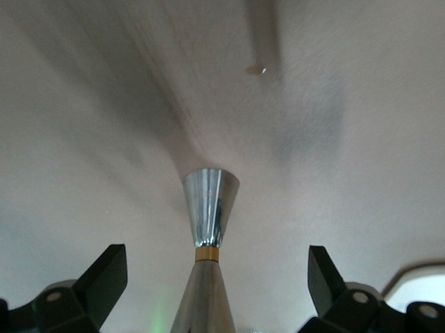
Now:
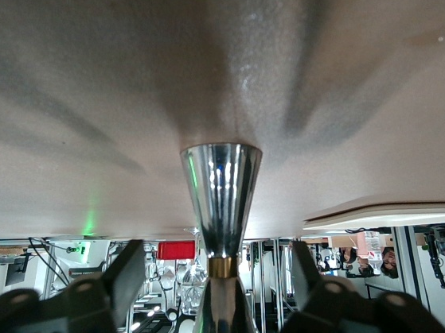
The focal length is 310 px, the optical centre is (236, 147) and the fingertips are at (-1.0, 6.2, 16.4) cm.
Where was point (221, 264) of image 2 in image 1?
[203, 251]
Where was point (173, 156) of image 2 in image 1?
[180, 189]
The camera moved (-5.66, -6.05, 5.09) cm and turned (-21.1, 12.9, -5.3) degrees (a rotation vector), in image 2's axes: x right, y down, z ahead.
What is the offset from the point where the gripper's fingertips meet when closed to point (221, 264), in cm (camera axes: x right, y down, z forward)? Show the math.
In image 1: (203, 251)
Lens distortion: small
With the camera's turn undone = (203, 251) rotated by (21.1, -12.9, 5.3) degrees = (128, 128)
Parallax in y = 128 − 264 = -136 px
Pixels from centre = 128 − 147 = -19 px
Depth = (focal length × move down − pixels from centre × move ahead) / parallax = (310 × (-6.05) − (-19) × 5.09) / (-136) = (-1875.5 − (-96.71)) / (-136) = -1778.79 / (-136) = 13.1 cm
Right of the camera = (x − centre x) × depth / focal length = (221 − 236) × 13.1 / 310 = -0.6 cm
Down from the camera = (y − centre y) × depth / focal length = (264 − 147) × 13.1 / 310 = 4.9 cm
From the fingertips = (right, down, depth) − fingertips = (-0.6, 4.9, 13.1) − (-1.0, 6.2, 16.4) = (0.4, -1.3, -3.3) cm
Would the fingertips close on that exact spot? maybe
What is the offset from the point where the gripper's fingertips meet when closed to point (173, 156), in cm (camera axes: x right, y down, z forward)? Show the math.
In image 1: (180, 189)
Lens distortion: small
With the camera's turn undone = (180, 189) rotated by (21.1, -12.9, 5.3) degrees = (102, 62)
Parallax in y = 62 − 156 = -94 px
Pixels from centre = 62 − 147 = -85 px
Depth = (focal length × move down − pixels from centre × move ahead) / parallax = (310 × (-6.05) − (-85) × 5.09) / (-94) = (-1875.5 − (-432.65)) / (-94) = -1442.85 / (-94) = 15.3 cm
Right of the camera = (x − centre x) × depth / focal length = (173 − 236) × 15.3 / 310 = -3.1 cm
Down from the camera = (y − centre y) × depth / focal length = (156 − 147) × 15.3 / 310 = 0.4 cm
From the fingertips = (right, down, depth) − fingertips = (-3.1, 0.4, 15.3) − (-1.0, 6.2, 16.4) = (-2.1, -5.8, -1.1) cm
Would the fingertips close on that exact spot? no
